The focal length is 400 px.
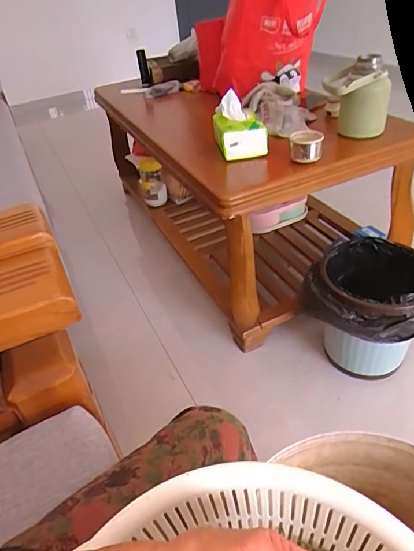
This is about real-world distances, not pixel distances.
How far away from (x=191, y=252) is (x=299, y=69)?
2.033ft

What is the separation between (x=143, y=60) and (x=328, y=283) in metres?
1.181

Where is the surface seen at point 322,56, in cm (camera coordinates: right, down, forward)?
(45.8, -86.9, 160.6)

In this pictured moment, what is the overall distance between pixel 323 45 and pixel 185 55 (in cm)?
56.7

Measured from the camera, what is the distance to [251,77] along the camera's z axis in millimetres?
1090

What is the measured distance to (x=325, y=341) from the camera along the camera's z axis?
0.979m

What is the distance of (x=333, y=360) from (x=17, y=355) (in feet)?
2.316

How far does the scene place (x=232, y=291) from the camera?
0.960 meters

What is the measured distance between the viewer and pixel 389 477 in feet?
1.634

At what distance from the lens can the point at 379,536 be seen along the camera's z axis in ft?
0.852

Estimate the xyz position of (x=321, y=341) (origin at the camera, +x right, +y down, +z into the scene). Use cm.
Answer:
(28.4, 16.4, 100.3)

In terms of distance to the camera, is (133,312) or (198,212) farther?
(198,212)

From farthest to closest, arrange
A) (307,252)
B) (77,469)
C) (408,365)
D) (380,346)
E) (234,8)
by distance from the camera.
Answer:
(307,252)
(234,8)
(408,365)
(380,346)
(77,469)

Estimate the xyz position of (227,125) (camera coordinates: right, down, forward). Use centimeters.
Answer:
(4.4, -32.6, 87.6)

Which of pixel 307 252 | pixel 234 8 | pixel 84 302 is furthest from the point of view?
pixel 307 252

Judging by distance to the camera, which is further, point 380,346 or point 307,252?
point 307,252

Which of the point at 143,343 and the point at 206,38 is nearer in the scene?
the point at 143,343

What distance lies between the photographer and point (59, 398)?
0.479 m

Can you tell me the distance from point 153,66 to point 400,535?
153.8 centimetres

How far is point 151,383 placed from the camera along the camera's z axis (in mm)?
979

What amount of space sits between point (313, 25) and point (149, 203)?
0.753 metres

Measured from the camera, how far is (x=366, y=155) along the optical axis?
844 millimetres

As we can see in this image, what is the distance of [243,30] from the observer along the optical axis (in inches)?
40.05
